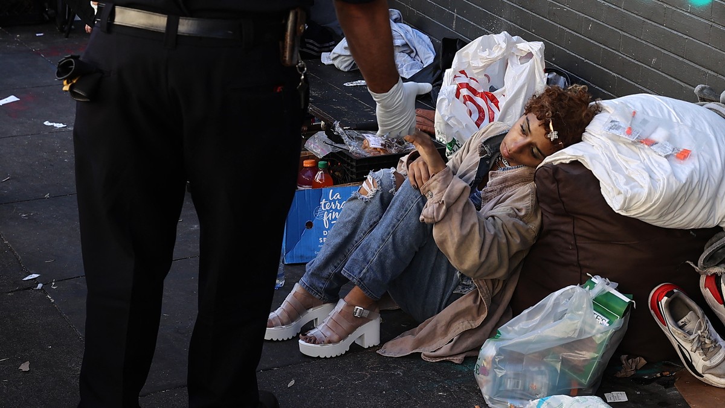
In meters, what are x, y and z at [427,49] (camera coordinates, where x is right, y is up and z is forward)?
(0.48, 1.13, 6.25)

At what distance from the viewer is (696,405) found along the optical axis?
3084 mm

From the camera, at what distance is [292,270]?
4188 mm

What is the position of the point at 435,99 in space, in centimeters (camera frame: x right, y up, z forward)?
(47, 66, 544)

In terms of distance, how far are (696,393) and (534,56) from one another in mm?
2086

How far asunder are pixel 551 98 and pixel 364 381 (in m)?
1.31

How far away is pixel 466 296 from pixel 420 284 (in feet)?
0.63

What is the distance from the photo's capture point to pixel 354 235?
3.43 m

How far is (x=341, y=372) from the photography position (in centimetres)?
329

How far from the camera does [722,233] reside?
3.11m

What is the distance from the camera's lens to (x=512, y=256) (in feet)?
10.8

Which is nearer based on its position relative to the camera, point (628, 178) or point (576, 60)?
point (628, 178)

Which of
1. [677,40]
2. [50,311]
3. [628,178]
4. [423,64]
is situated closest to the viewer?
[628,178]

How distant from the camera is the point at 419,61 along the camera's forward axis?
20.4 ft

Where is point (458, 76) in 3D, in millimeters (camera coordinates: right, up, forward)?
(529, 698, 4676)

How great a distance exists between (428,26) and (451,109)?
2207 millimetres

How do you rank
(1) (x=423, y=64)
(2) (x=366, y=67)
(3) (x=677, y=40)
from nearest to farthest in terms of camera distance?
1. (2) (x=366, y=67)
2. (3) (x=677, y=40)
3. (1) (x=423, y=64)

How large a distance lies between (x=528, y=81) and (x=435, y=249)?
1538mm

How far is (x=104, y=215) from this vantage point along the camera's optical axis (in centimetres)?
229

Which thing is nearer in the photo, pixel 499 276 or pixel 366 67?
pixel 366 67

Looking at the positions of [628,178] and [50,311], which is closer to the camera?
[628,178]

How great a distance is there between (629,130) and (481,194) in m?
0.69

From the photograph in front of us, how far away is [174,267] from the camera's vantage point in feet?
13.5
